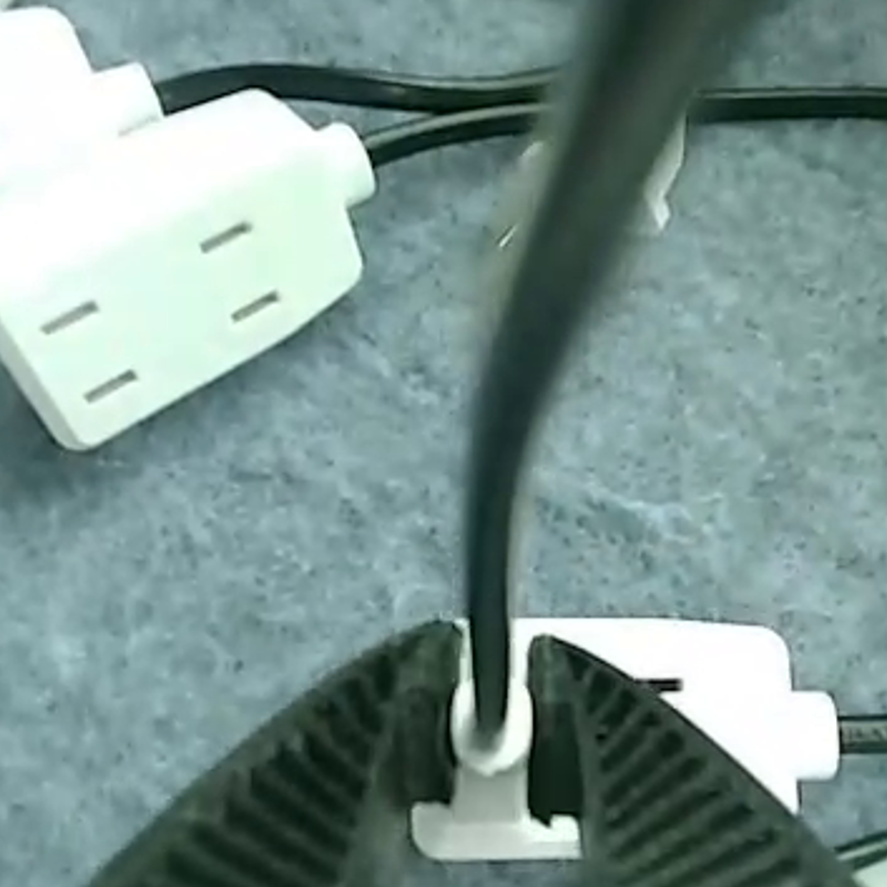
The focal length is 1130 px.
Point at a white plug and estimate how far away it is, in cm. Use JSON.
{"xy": [139, 272], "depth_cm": 14.1}
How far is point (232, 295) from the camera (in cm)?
15.1
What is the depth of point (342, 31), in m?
0.186
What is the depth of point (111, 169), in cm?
14.5
